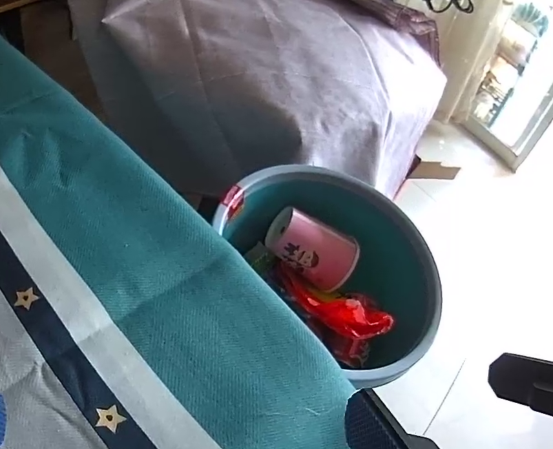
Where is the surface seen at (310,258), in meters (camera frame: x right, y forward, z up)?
(0.036, 0.440, -0.035)

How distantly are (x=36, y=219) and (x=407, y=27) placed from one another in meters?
0.664

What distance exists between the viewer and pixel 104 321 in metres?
0.224

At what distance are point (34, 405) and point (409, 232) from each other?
38.0 cm

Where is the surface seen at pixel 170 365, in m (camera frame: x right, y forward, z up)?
(-0.058, 0.222, -0.079)

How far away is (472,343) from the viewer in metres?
0.950

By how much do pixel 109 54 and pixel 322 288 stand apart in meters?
0.403

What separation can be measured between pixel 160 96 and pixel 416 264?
354 millimetres

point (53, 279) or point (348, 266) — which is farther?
point (348, 266)

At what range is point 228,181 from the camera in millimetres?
525

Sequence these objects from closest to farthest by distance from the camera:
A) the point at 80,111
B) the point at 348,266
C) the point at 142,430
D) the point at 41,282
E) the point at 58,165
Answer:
the point at 142,430, the point at 41,282, the point at 58,165, the point at 80,111, the point at 348,266

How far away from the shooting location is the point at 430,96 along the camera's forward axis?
671 millimetres

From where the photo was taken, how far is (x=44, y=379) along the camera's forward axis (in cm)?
19.1

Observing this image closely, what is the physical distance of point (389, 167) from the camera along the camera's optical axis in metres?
0.661

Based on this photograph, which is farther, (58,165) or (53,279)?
(58,165)

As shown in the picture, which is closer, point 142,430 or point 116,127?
point 142,430

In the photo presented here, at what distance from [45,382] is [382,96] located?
1.679ft

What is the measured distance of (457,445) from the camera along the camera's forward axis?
759mm

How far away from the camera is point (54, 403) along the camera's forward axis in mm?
185

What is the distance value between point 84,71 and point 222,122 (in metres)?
0.304

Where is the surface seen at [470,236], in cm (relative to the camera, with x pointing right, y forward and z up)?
(60.4, 121.6, -2.0)

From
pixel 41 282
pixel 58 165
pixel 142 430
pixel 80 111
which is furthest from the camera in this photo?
pixel 80 111

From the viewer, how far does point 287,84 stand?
48.0 cm
